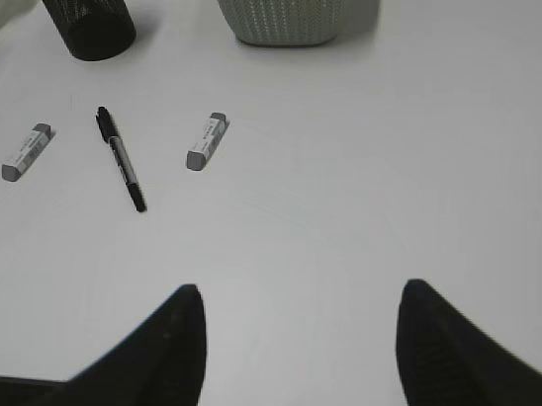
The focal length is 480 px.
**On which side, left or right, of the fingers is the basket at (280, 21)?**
left

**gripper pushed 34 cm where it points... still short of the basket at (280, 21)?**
yep

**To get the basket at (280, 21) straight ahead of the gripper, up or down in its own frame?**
up

